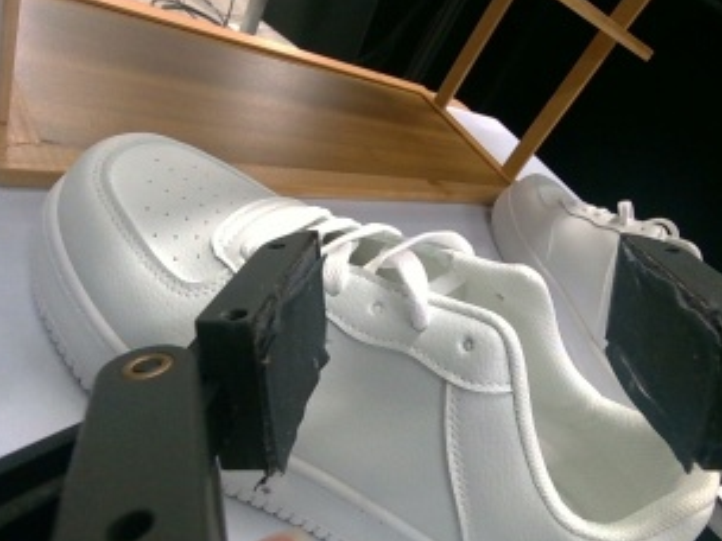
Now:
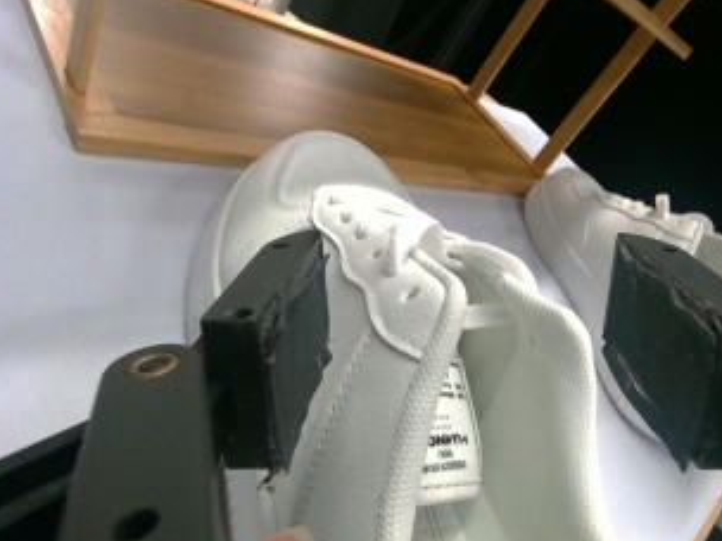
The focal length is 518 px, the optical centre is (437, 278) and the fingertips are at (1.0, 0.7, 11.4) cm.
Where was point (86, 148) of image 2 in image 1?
[6, 182]
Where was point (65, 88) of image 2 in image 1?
out of view
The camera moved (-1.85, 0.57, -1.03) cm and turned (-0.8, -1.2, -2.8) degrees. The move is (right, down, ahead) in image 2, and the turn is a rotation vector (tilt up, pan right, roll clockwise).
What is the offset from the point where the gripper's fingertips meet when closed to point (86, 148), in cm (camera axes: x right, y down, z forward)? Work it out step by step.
Match in image 1: (6, 182)
Lens distortion: small
With the camera's turn undone = (6, 182) rotated by (0.8, 1.2, 2.8) degrees = (28, 156)
Shift in x = 28 - 86 = -58 px
Pixels from centre = 28 - 437 = -409 px
Depth = (focal length * move right - pixels from centre * move ahead) / shift = (518 * (-1.85) - (-409) * (-1.03)) / (-58) = (-958.3 - 421.27) / (-58) = -1379.57 / (-58) = 23.8 cm
Right of the camera ~ -16.3 cm
Down from the camera ~ -6.1 cm
Offset = (right, down, depth) - fingertips = (-16.3, -6.1, 23.8) - (1.0, 0.7, 11.4) = (-17.3, -6.8, 12.4) cm
Would closing now pinch that exact spot? no
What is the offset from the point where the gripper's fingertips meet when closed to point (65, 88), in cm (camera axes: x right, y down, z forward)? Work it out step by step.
Match in image 1: out of view, so can't triangulate
Estimated depth ~ 24.8 cm
Right of the camera ~ -18.0 cm
Down from the camera ~ -9.2 cm
Offset = (right, down, depth) - fingertips = (-18.0, -9.2, 24.8) - (1.0, 0.7, 11.4) = (-19.0, -9.9, 13.4) cm
Would closing now pinch that exact spot? no
